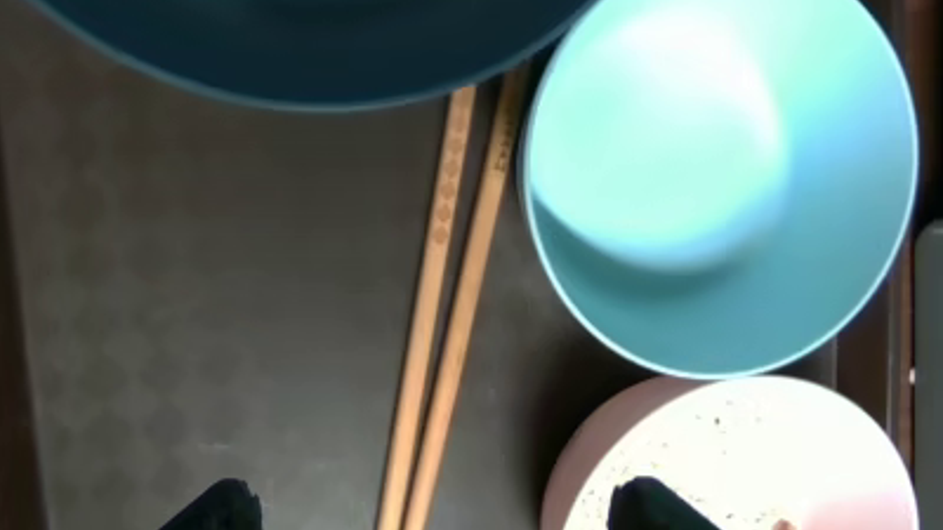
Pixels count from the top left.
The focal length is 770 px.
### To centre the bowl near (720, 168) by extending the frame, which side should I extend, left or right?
right

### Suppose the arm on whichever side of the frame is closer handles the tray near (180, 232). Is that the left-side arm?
yes

